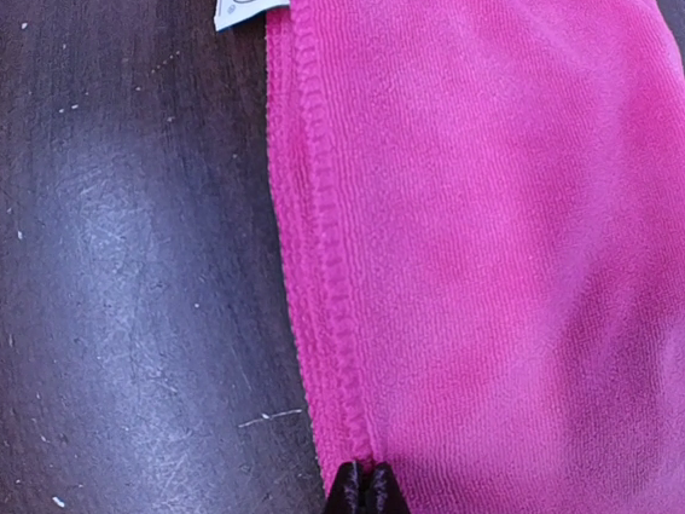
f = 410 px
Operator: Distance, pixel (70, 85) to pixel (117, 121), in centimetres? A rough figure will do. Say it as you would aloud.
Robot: three centimetres
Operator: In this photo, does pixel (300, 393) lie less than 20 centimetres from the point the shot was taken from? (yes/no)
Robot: yes
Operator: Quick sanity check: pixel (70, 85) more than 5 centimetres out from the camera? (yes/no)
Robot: yes
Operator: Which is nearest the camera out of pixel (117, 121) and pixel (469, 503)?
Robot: pixel (469, 503)
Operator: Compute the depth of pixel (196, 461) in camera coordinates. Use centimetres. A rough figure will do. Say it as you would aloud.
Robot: ten centimetres
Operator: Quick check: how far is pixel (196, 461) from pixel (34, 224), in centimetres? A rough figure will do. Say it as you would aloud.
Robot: nine centimetres
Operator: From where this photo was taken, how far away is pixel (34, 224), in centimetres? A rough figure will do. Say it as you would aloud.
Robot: eleven centimetres
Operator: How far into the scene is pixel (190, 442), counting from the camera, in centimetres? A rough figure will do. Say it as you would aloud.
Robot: ten centimetres
